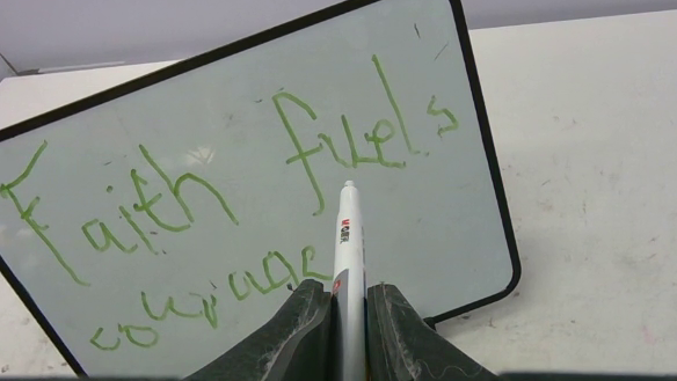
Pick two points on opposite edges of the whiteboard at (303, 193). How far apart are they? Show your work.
True size ~ 29.8 cm
Endpoints: (21, 297), (487, 126)
Size in the image = sqrt((487 - 21)**2 + (297 - 126)**2) = 496 px
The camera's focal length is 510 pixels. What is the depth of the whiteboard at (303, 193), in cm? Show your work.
Distance = focal length * true size / size in the image = 510 * 29.8 / 496 = 30.6 cm
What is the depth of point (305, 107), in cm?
28.0
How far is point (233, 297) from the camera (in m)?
0.322
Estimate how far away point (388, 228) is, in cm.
31.6
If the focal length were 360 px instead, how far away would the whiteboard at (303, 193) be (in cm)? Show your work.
Distance = focal length * true size / size in the image = 360 * 29.8 / 496 = 21.6 cm
